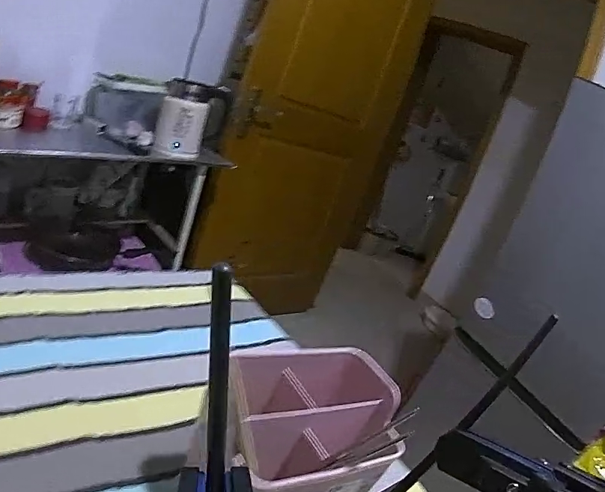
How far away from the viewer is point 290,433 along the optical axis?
12.60 inches

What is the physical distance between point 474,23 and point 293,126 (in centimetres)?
208.3

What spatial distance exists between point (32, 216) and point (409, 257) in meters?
3.32

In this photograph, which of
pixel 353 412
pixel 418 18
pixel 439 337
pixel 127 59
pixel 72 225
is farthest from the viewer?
pixel 439 337

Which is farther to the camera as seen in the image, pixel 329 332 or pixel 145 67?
pixel 329 332

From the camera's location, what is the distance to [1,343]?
0.41 meters

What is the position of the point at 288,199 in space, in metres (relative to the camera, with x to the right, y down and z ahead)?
(-0.053, -0.193, 1.912)

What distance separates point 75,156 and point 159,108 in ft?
1.32

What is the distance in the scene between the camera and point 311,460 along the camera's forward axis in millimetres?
316

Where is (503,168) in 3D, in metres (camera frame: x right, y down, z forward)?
(1.328, -0.571, 2.824)

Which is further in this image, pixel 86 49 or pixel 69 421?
pixel 86 49

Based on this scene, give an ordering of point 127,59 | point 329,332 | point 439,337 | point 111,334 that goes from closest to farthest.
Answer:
point 111,334, point 127,59, point 329,332, point 439,337

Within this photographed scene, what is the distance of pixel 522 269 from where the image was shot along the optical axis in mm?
1092

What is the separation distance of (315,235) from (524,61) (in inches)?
77.09

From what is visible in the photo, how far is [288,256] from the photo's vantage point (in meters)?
2.09

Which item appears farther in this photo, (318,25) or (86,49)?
(318,25)

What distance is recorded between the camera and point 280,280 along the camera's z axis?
2133 millimetres

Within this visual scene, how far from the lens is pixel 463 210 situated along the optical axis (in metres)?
3.05

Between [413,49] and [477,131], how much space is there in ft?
6.65

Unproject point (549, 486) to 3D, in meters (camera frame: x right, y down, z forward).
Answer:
(0.098, 0.080, 0.138)

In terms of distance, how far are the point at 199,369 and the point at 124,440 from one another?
5.98 inches

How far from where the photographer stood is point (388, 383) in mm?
367

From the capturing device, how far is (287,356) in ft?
1.17
